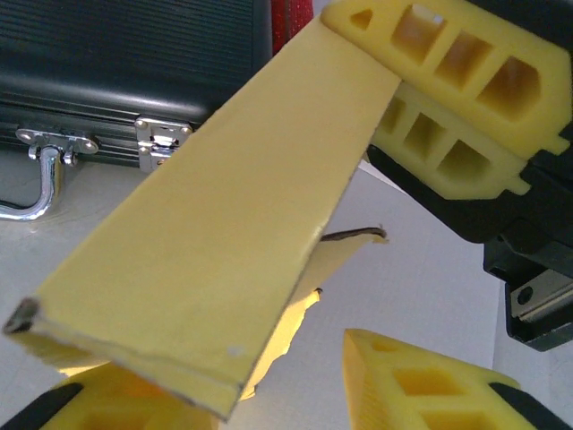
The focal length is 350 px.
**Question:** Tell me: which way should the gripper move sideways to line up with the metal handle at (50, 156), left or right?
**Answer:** left

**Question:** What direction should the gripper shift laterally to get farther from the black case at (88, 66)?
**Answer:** right

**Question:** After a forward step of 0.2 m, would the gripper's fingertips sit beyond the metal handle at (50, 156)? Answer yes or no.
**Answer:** Yes.

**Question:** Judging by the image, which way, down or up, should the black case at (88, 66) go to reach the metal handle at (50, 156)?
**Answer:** down

